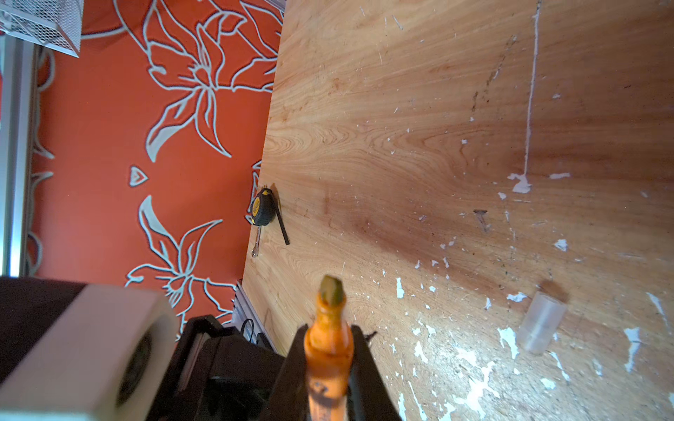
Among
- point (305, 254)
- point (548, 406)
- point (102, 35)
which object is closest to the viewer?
point (548, 406)

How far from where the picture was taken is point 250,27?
1.972 feet

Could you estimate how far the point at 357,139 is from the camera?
329 millimetres

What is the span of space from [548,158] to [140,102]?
676 millimetres

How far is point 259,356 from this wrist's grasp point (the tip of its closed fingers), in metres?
0.059

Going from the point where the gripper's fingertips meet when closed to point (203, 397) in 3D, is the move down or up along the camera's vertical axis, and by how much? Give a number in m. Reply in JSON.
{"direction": "down", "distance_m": 0.036}

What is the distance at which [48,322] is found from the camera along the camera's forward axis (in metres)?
0.058

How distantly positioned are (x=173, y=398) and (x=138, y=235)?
56.4 centimetres

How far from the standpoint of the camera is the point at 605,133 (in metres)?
0.145

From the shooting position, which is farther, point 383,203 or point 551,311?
point 383,203

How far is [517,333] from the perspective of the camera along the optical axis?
0.555 ft

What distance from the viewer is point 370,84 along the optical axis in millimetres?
317

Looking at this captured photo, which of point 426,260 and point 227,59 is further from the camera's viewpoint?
point 227,59

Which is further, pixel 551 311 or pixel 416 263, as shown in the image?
pixel 416 263

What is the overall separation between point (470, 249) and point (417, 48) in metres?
0.208

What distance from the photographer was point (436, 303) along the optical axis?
0.217m

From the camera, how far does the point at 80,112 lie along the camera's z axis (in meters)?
0.458

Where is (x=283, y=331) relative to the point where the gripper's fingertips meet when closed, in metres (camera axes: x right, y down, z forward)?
(-0.084, 0.174, 0.347)

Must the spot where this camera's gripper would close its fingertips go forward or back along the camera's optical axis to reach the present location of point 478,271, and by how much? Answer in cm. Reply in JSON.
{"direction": "forward", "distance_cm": 9.8}

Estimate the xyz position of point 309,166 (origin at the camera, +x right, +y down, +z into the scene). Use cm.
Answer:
(-3.7, -6.3, 42.7)

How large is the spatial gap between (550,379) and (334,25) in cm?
48.7

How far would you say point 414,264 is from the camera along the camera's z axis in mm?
240

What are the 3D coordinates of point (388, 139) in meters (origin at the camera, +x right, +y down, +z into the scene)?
(0.071, -0.073, 0.282)

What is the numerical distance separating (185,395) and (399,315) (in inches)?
7.76

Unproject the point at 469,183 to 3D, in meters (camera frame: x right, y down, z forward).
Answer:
(0.122, -0.017, 0.205)

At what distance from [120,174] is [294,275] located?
43.3cm

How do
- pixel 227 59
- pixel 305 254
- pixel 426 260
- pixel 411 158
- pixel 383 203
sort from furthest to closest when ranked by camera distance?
pixel 227 59, pixel 305 254, pixel 383 203, pixel 411 158, pixel 426 260
